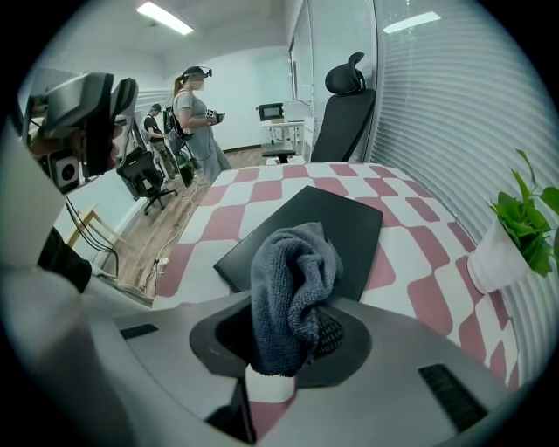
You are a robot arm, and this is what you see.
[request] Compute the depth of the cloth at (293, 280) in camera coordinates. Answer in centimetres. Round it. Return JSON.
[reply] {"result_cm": 8}
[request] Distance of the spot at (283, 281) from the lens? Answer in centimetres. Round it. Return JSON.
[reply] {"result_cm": 8}
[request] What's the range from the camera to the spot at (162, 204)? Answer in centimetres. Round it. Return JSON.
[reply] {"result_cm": 171}
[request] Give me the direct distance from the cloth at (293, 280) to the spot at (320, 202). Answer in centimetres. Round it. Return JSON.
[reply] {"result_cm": 16}
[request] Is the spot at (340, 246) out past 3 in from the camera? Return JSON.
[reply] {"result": true}
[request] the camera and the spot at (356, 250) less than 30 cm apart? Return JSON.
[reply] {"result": true}
